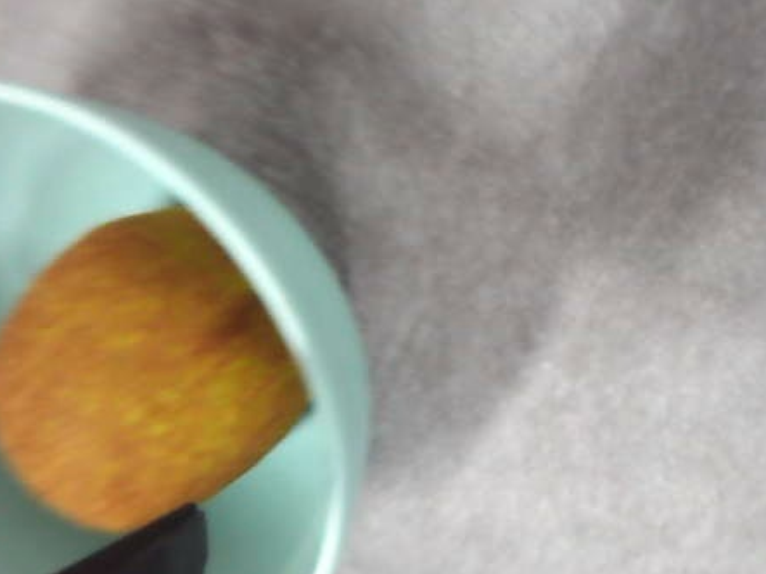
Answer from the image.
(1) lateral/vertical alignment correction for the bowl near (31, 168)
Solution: 4.1 in left, 1.8 in up
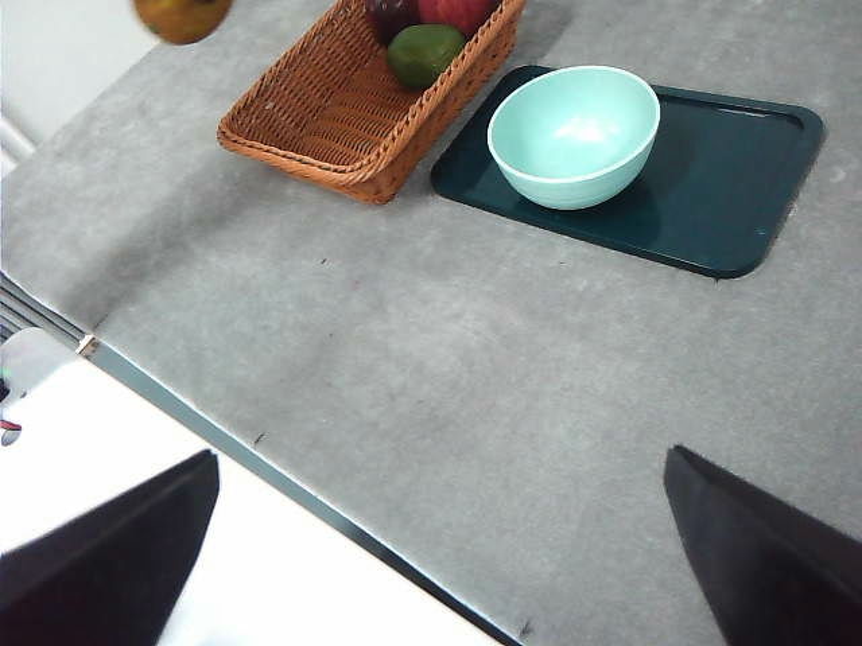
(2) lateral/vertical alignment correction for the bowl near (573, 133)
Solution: 4.1 in right, 1.4 in up
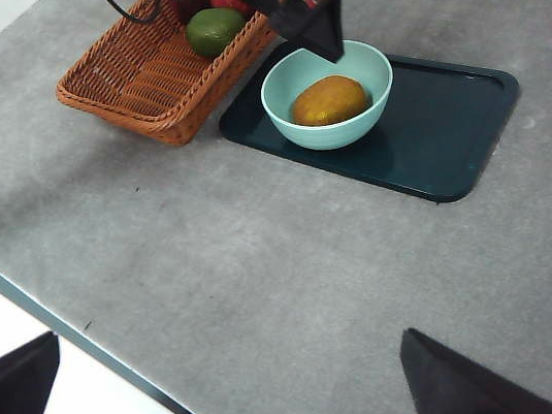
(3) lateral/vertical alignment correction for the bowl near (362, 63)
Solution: 5.1 in right, 2.4 in up
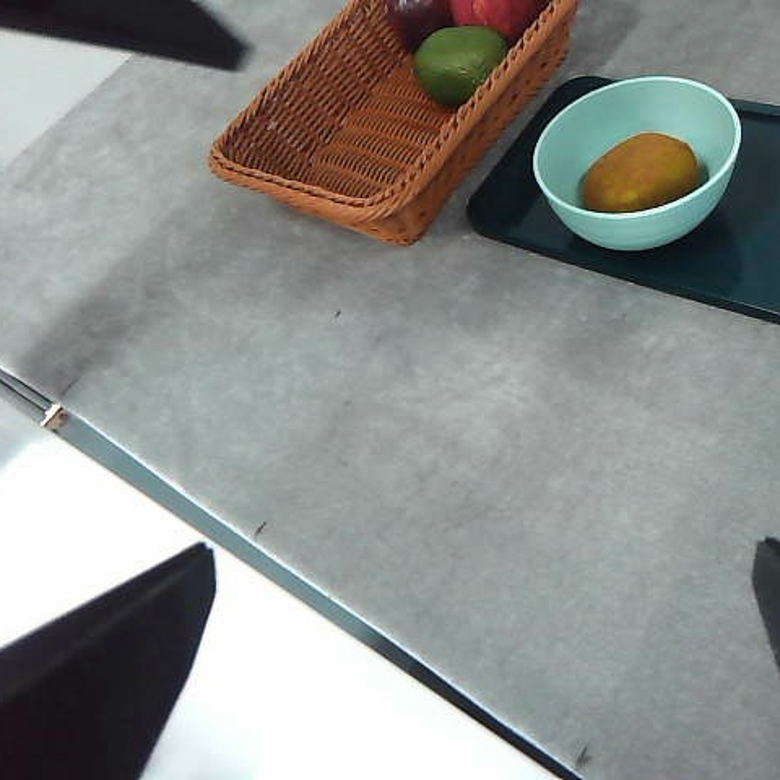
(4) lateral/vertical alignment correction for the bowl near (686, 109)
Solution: 4.9 in right, 2.7 in up
